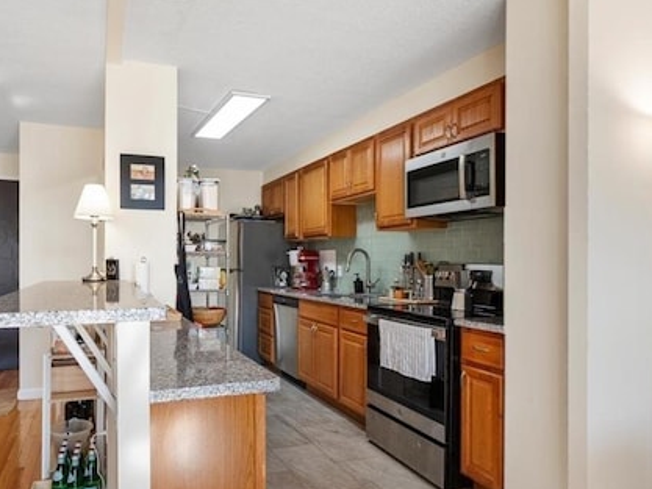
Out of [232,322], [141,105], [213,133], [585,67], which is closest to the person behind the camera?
[585,67]

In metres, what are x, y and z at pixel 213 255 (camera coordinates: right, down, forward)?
(-1.23, 0.12, 4.81)

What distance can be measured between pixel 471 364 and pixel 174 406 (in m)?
1.63

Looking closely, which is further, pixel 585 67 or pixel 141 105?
pixel 141 105

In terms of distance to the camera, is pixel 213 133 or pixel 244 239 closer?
pixel 213 133

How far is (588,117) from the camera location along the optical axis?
1.85 metres

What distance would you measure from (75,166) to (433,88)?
10.1ft

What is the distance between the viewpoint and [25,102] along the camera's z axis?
10.3 feet

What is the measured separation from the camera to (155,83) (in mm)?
2673

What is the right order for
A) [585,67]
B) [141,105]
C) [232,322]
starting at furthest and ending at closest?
[232,322], [141,105], [585,67]

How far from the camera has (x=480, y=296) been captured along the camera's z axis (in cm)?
271

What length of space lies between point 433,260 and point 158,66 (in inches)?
90.5

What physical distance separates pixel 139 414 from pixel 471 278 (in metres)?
2.37

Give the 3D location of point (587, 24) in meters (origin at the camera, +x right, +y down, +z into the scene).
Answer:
(0.93, -0.80, 1.86)

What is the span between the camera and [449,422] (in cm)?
246

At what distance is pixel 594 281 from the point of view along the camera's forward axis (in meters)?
1.83

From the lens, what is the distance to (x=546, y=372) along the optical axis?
201cm

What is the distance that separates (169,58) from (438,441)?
2586 millimetres

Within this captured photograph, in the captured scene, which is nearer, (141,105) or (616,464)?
(616,464)

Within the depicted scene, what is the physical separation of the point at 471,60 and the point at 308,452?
256 centimetres

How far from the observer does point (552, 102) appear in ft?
6.64

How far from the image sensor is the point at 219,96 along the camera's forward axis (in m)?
3.20

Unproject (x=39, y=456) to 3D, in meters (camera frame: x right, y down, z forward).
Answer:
(-1.77, 1.32, 2.58)
